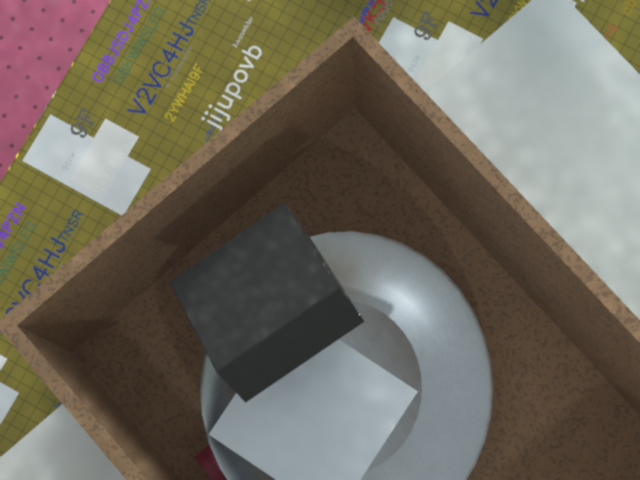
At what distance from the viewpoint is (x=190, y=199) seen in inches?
36.56

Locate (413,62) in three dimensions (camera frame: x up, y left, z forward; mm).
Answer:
(136, -72, 1070)

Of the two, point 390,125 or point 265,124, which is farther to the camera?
point 390,125

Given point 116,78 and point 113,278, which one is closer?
point 113,278

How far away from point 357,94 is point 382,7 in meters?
0.099

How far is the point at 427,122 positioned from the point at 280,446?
0.232m

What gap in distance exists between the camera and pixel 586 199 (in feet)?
3.430

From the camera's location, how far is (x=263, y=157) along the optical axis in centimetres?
98.0

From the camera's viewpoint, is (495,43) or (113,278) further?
(495,43)

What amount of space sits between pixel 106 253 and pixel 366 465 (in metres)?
0.218

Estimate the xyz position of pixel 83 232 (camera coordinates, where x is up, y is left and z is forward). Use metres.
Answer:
(0.006, 0.179, 1.054)

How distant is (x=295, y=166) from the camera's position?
1.054 m

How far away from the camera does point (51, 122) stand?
107.1 cm

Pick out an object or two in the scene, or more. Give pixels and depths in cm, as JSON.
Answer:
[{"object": "box", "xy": [264, 303], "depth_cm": 86.3}]

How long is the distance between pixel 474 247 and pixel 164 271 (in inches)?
9.11

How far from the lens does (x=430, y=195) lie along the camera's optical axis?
1.047 metres

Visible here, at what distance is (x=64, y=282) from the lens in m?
0.874

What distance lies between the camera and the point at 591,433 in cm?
101.1
